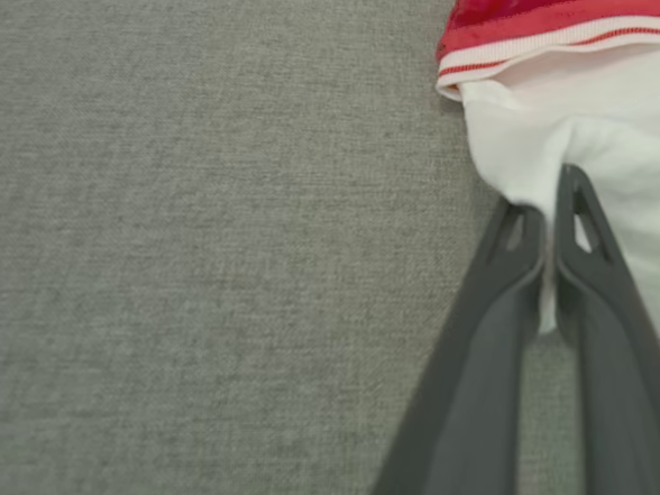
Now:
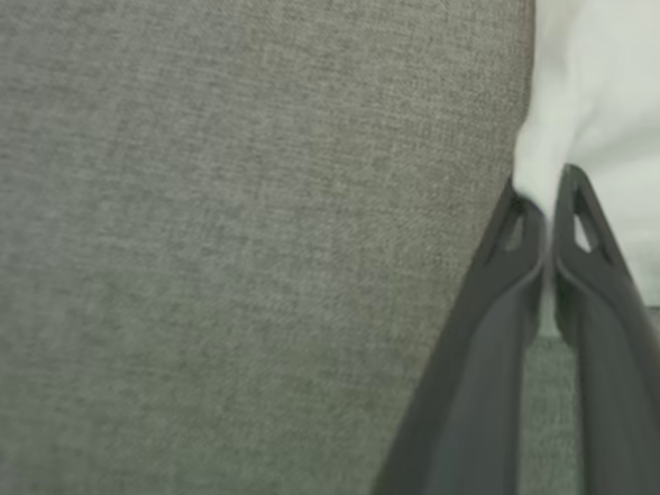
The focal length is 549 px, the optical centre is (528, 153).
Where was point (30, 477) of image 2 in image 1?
out of view
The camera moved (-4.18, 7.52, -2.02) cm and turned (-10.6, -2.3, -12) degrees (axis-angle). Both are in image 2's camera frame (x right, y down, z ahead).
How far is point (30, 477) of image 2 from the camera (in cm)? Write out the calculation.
Same point in image 1: out of view, so can't triangulate
Estimated depth ≈ 8.4 cm
